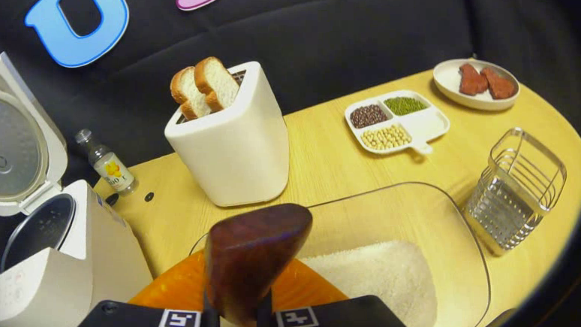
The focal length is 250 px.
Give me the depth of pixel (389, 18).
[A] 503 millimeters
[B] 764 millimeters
[A]
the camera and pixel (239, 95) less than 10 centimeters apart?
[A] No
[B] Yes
[A]
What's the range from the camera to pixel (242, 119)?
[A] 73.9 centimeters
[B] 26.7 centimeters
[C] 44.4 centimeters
[B]
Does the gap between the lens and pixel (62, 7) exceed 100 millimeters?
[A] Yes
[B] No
[A]
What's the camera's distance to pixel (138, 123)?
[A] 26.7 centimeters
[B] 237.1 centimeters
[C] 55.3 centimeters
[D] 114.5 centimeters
[C]
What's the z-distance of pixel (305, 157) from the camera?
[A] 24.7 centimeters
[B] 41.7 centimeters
[B]
